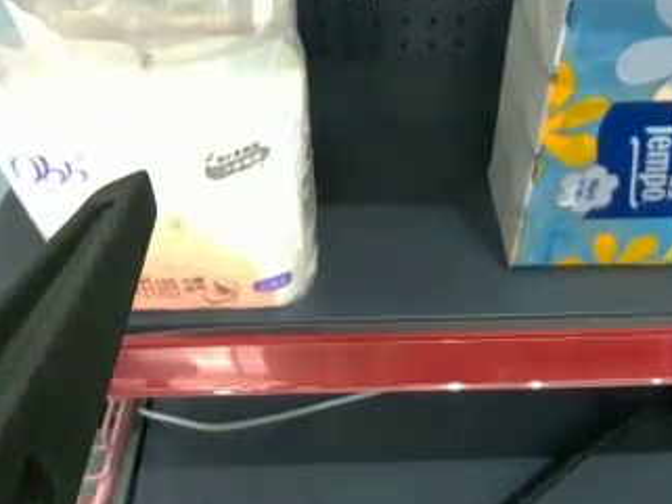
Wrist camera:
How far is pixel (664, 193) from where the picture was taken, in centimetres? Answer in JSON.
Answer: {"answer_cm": 38.9}
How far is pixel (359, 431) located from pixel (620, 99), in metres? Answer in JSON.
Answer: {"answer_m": 0.567}
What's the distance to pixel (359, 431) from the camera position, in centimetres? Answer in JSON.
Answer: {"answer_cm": 81.4}
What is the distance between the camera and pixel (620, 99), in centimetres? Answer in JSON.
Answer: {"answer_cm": 33.8}
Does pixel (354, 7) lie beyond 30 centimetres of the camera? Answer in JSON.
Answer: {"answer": true}
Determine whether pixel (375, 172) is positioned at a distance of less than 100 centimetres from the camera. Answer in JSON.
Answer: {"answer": true}
